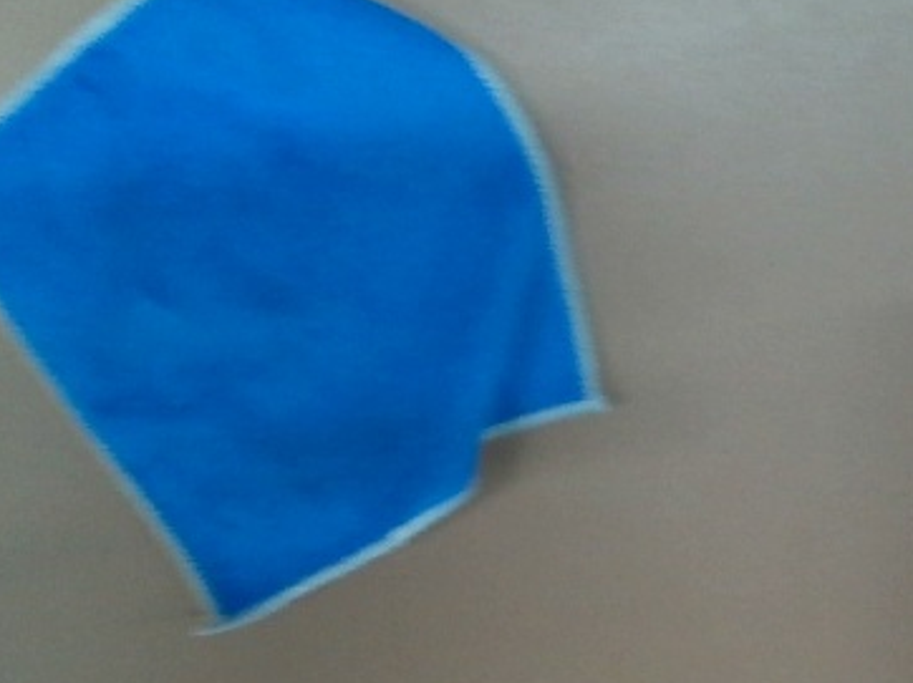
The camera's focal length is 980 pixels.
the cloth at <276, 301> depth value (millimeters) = 410
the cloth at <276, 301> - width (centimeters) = 23.2
